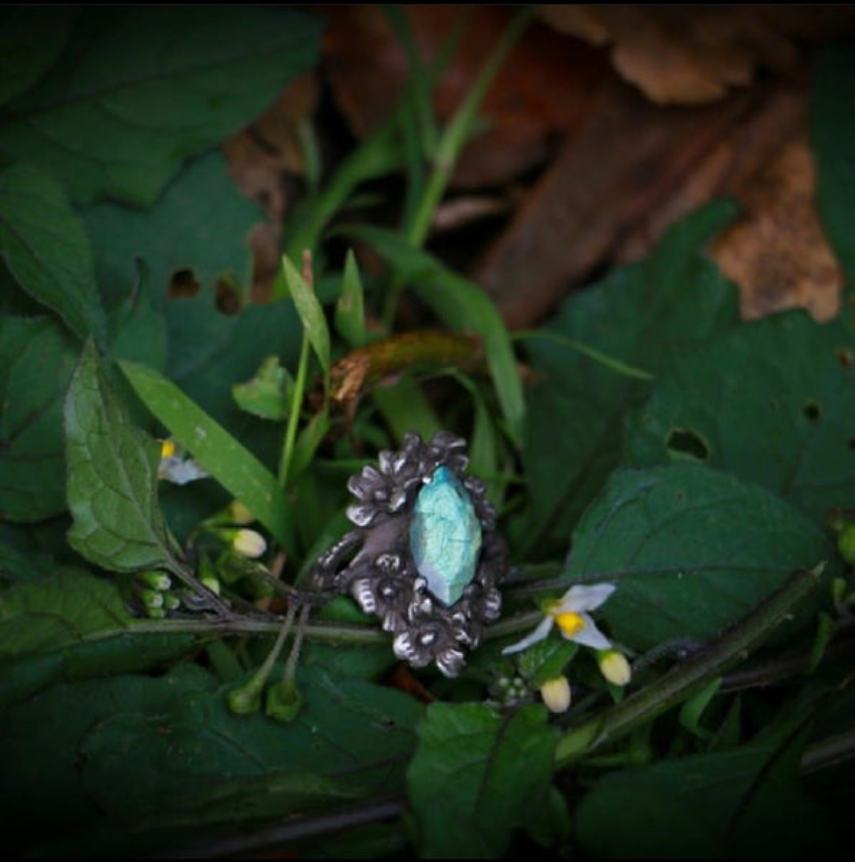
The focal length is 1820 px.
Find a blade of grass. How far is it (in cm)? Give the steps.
Location: (216, 451)
Opposite edges: (125, 361), (293, 550)
Span in pixels = √((293 − 125)² + (550 − 361)²) = 253 px
True span ≈ 3.0 cm
Depth = focal length × true span ÷ span in pixels = 1820 × 3.0 ÷ 253 = 21.6 cm
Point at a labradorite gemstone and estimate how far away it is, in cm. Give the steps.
Location: (444, 536)
Opposite edges: (441, 467), (449, 604)
Span in pixels = √((449 − 441)² + (604 − 467)²) = 137 px
True span ≈ 1.5 cm
Depth = focal length × true span ÷ span in pixels = 1820 × 1.5 ÷ 137 = 19.9 cm
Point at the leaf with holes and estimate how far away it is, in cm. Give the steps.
Location: (689, 552)
Opposite edges: (568, 561), (829, 540)
Span in pixels = √((829 − 568)² + (561 − 540)²) = 262 px
True span ≈ 3.1 cm
Depth = focal length × true span ÷ span in pixels = 1820 × 3.1 ÷ 262 = 21.5 cm
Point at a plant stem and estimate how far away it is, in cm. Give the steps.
Location: (687, 673)
Opposite edges: (558, 765), (819, 572)
Span in pixels = √((819 − 558)² + (765 − 572)²) = 325 px
True span ≈ 3.6 cm
Depth = focal length × true span ÷ span in pixels = 1820 × 3.6 ÷ 325 = 20.2 cm
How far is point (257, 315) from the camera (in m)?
0.237
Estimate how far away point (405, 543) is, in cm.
20.7
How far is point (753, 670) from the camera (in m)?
0.211
